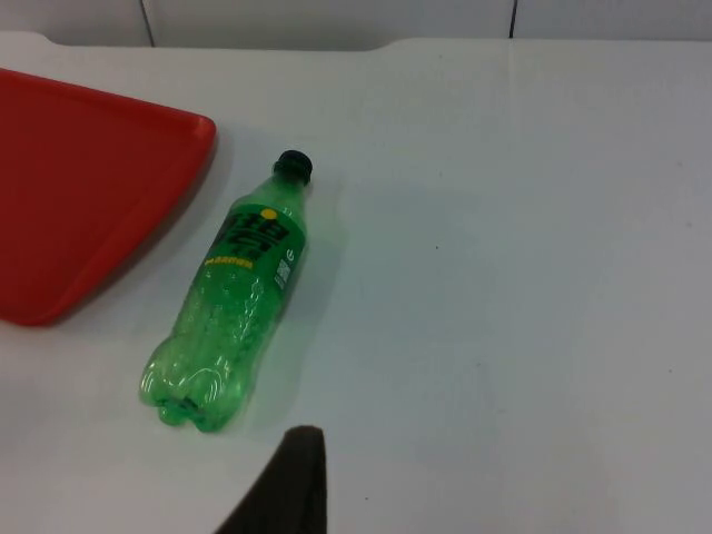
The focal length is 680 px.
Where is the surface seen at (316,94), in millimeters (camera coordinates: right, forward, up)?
(-38, 673, 191)

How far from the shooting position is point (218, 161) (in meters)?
0.610

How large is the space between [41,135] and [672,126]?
57.9cm

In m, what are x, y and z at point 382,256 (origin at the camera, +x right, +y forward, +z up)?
(0.021, 0.526, 0.024)

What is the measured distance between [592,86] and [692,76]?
0.099 metres

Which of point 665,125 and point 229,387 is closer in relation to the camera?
point 229,387

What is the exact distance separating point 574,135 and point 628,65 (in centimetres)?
13.3

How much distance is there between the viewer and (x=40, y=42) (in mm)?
759

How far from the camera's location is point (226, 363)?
0.416m

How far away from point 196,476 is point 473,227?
0.925 ft

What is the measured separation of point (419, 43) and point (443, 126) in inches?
5.71

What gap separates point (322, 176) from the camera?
23.28 inches

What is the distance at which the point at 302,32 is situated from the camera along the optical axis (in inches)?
29.08

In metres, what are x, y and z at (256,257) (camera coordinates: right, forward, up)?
(-0.066, 0.453, 0.019)

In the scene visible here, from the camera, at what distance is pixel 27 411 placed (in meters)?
0.449

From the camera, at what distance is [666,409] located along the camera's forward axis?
0.429m

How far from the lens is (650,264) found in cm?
50.9

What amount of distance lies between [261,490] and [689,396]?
16.29 inches

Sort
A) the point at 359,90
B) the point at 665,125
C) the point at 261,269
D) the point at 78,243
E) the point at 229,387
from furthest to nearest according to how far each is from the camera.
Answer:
the point at 359,90 > the point at 665,125 > the point at 78,243 > the point at 261,269 > the point at 229,387

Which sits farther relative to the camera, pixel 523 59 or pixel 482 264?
pixel 523 59

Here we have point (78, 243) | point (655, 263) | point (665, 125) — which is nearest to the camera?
point (655, 263)

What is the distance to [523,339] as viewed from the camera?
1.537 feet

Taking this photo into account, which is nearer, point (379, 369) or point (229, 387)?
point (229, 387)
